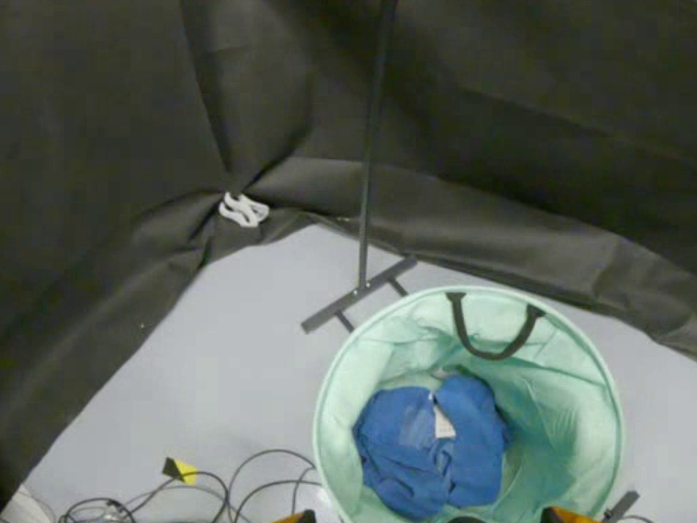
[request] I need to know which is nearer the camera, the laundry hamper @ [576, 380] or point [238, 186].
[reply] The nearer one is the laundry hamper @ [576, 380].
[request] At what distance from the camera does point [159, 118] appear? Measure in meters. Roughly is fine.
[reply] It's about 0.72 m away.
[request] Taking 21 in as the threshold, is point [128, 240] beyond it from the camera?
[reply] Yes.
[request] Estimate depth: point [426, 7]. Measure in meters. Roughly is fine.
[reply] Roughly 0.54 m from the viewpoint.
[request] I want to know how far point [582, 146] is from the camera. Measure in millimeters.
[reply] That's 664 mm.
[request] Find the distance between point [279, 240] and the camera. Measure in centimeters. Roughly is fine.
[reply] It's roughly 114 cm from the lens.
